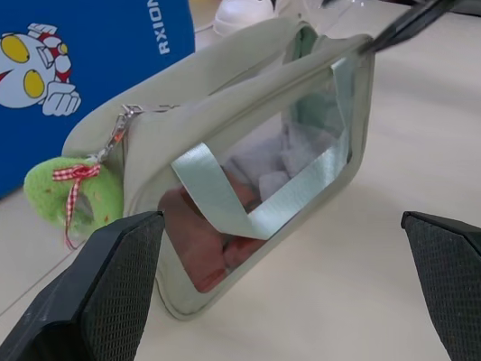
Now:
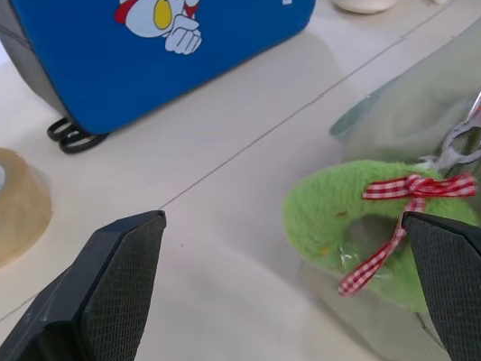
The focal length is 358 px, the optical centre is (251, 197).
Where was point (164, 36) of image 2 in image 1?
[40, 103]
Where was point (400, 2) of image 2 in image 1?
hidden
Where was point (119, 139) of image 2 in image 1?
[9, 204]
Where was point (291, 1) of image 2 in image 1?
[168, 50]
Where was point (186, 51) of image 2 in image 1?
[66, 113]
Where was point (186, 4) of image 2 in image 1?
[57, 72]
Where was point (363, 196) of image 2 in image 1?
moved
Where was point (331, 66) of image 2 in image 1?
hidden
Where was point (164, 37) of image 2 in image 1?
[40, 104]
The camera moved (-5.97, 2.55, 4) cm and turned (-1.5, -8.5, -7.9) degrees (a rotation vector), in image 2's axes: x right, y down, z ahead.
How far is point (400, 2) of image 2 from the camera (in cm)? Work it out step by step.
Same point in image 1: hidden, so can't triangulate
Depth ≈ 53.9 cm
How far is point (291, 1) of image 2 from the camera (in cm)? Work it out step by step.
Same point in image 1: (168, 50)
Lens distortion: small
Corrected for the turn = (168, 50) rotated by (1.5, 8.5, 7.9) degrees = (243, 35)
Shift in x = 243 − 291 = -48 px
Pixels from centre = 243 − 251 = -8 px
Depth = (focal length × move right − pixels from centre × move ahead) ÷ shift = (358 × (-5.97) − (-8) × 4) ÷ (-48) = (-2137.26 − (-32)) ÷ (-48) = -2105.26 ÷ (-48) = 43.9 cm
